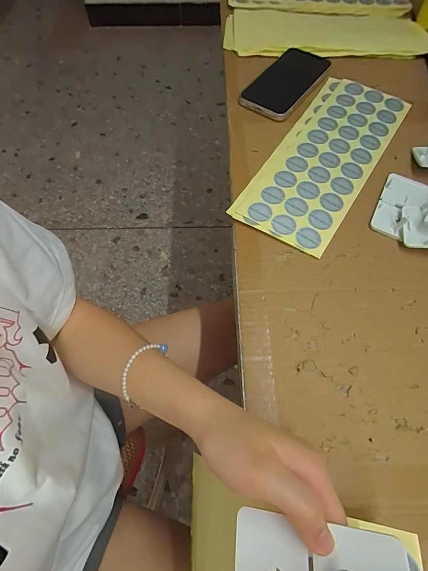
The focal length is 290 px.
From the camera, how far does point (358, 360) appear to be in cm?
25.1

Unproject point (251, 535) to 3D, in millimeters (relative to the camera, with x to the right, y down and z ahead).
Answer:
(22, 145, 170)

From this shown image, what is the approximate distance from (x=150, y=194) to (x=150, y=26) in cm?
120.2

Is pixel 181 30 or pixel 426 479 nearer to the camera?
pixel 426 479

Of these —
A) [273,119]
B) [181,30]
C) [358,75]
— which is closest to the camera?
[273,119]

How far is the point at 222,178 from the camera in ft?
4.119

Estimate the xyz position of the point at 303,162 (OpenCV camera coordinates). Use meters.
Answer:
(0.105, -0.144, 0.344)

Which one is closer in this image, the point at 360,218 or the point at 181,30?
the point at 360,218

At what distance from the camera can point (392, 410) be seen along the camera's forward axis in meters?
0.234

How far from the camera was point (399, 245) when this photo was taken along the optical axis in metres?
0.301

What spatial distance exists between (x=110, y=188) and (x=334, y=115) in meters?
1.115

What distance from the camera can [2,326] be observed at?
0.208 meters

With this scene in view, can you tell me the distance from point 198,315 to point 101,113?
1.444 m

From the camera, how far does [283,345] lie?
0.851ft

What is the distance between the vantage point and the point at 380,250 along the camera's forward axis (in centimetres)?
29.9

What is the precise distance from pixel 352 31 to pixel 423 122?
0.283 meters

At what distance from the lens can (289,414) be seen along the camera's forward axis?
23.5 cm

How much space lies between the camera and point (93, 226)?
1205mm

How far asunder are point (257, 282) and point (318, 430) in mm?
135

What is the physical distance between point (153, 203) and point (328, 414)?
115.4 centimetres

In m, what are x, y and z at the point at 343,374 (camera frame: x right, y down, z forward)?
(0.109, 0.075, 0.247)

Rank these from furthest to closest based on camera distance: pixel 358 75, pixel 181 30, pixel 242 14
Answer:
pixel 181 30
pixel 242 14
pixel 358 75

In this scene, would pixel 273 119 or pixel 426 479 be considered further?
pixel 273 119
